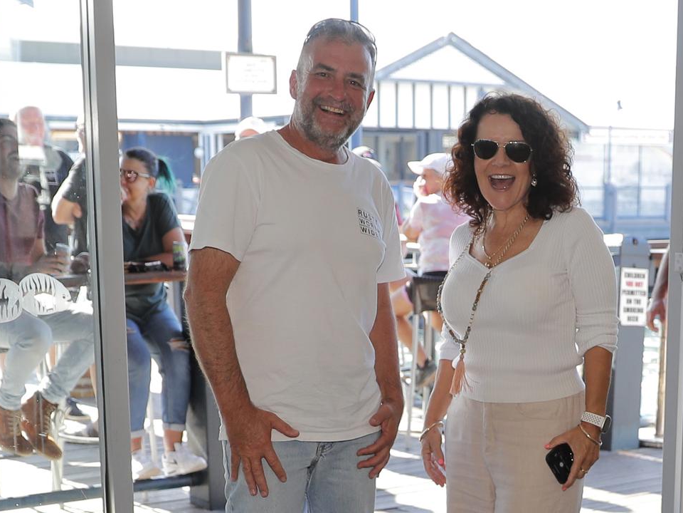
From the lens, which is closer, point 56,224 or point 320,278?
point 320,278

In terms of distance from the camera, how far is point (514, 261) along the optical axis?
1.62 metres

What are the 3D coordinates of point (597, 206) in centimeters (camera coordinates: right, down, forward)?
(312, -60, 954)

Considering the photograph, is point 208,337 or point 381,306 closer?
point 208,337

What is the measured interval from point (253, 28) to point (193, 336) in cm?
454

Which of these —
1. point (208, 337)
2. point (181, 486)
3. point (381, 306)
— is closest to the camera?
point (208, 337)

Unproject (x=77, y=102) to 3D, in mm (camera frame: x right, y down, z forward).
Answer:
(-622, -364, 1857)

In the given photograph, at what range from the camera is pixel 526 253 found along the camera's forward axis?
161cm

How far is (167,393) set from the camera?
11.3 ft

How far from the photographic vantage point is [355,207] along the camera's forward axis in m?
1.58

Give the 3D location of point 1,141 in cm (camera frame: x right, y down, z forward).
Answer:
(-78, -26, 181)

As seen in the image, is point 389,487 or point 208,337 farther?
point 389,487

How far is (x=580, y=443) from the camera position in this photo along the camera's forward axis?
1559 millimetres

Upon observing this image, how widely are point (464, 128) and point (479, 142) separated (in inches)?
4.2

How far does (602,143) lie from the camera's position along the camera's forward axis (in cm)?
819

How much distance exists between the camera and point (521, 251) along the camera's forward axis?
5.35 ft

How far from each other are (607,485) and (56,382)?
8.92 ft

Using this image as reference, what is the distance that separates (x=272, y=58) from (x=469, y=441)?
13.1 ft

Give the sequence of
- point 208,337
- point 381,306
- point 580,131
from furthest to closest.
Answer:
point 580,131, point 381,306, point 208,337

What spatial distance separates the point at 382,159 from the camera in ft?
25.9

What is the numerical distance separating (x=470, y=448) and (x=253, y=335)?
51 cm

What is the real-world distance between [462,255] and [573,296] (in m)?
0.28

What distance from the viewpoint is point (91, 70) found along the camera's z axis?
181 cm
